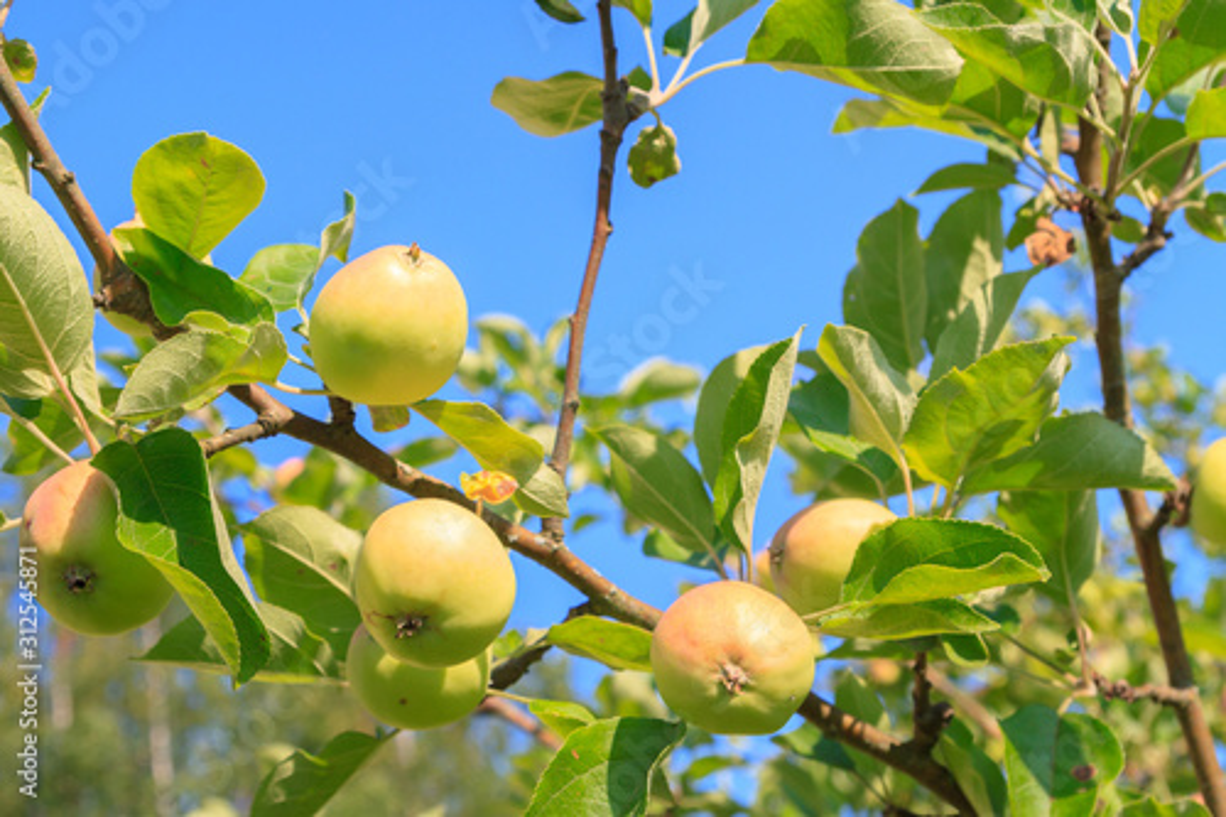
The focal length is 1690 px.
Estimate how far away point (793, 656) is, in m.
0.578
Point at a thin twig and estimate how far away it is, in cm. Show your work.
Location: (1146, 693)
Endpoints: (1094, 685), (1197, 700)
Span in the image = sqrt((1197 - 1094)**2 + (700 - 685)**2) = 104 px
Actual span ~ 4.6 cm
Depth = focal length * actual span / span in the image = 1690 * 4.6 / 104 = 74.7 cm
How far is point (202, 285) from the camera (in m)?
0.615
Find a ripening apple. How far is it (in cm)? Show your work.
Location: (89, 555)
Endpoints: (50, 479), (126, 631)
Span in the image = sqrt((126 - 50)**2 + (631 - 479)**2) = 170 px
Actual span ~ 5.9 cm
Depth = focal length * actual span / span in the image = 1690 * 5.9 / 170 = 58.7 cm
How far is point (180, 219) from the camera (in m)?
0.634
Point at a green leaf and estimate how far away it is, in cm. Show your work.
Location: (187, 538)
Endpoints: (136, 445), (256, 671)
Span in the image = sqrt((256 - 136)**2 + (671 - 445)**2) = 256 px
Actual span ~ 8.5 cm
Depth = focal length * actual span / span in the image = 1690 * 8.5 / 256 = 56.1 cm
